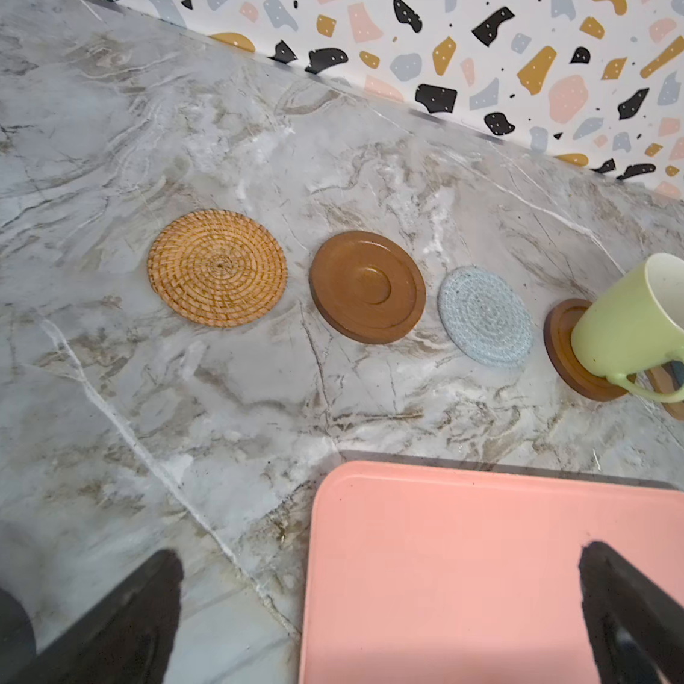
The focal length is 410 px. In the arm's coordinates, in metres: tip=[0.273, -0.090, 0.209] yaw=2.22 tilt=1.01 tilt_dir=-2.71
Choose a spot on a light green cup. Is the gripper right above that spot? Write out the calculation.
Light green cup: pixel (656, 316)
Where the gripper would land: (272, 583)
Offset right in the picture: about 0.273 m
Offset up in the picture: about 0.174 m
Picture right, in the arm's axes = (cos(yaw), sin(yaw)) = (cos(2.22), sin(2.22)) = (-0.605, 0.797)
Picture up, in the arm's axes = (-sin(yaw), cos(yaw)) = (-0.797, -0.605)
Move = offset right * picture right + offset up * picture up = 0.273 * (-0.605, 0.797) + 0.174 * (-0.797, -0.605) = (-0.304, 0.112) m
Goal = tip + move = (0.273, -0.090) + (-0.304, 0.112) = (-0.031, 0.022) m
Length of the move = sqrt((-0.304)^2 + 0.112^2) = 0.324 m
Lined up (within 0.02 m)? 0.324 >= 0.02, so no
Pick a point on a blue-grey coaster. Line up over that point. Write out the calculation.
Blue-grey coaster: pixel (483, 314)
Where the gripper would land: (272, 583)
Offset right in the picture: about 0.181 m
Offset up in the picture: about 0.219 m
Picture right, in the arm's axes = (cos(yaw), sin(yaw)) = (cos(2.22), sin(2.22)) = (-0.605, 0.797)
Picture up, in the arm's axes = (-sin(yaw), cos(yaw)) = (-0.797, -0.605)
Move = offset right * picture right + offset up * picture up = 0.181 * (-0.605, 0.797) + 0.219 * (-0.797, -0.605) = (-0.284, 0.012) m
Goal = tip + move = (0.273, -0.090) + (-0.284, 0.012) = (-0.011, -0.078) m
Length of the move = sqrt((-0.284)^2 + 0.012^2) = 0.284 m
Lined up before the move (within 0.02 m)? 0.284 >= 0.02, so no
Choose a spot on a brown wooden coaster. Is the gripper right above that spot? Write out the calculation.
Brown wooden coaster: pixel (367, 286)
Where the gripper would land: (272, 583)
Offset right in the picture: about 0.059 m
Offset up in the picture: about 0.223 m
Picture right, in the arm's axes = (cos(yaw), sin(yaw)) = (cos(2.22), sin(2.22)) = (-0.605, 0.797)
Picture up, in the arm's axes = (-sin(yaw), cos(yaw)) = (-0.797, -0.605)
Move = offset right * picture right + offset up * picture up = 0.059 * (-0.605, 0.797) + 0.223 * (-0.797, -0.605) = (-0.213, -0.088) m
Goal = tip + move = (0.273, -0.090) + (-0.213, -0.088) = (0.060, -0.178) m
Length of the move = sqrt((-0.213)^2 + (-0.088)^2) = 0.230 m
Lined up (within 0.02 m)? 0.230 >= 0.02, so no
